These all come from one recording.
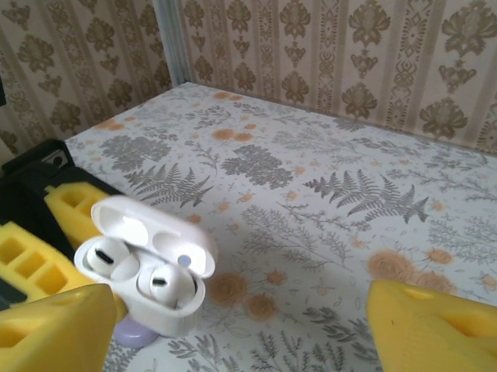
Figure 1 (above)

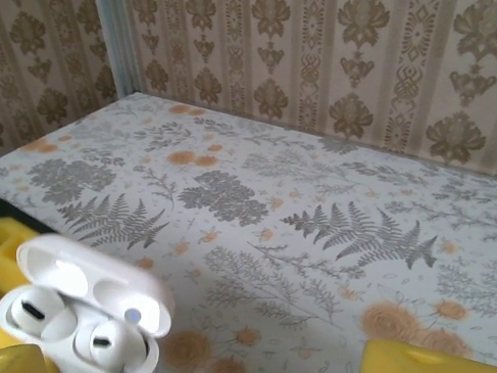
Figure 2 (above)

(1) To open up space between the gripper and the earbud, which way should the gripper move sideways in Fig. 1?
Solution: Right.
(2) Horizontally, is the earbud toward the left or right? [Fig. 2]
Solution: Left.
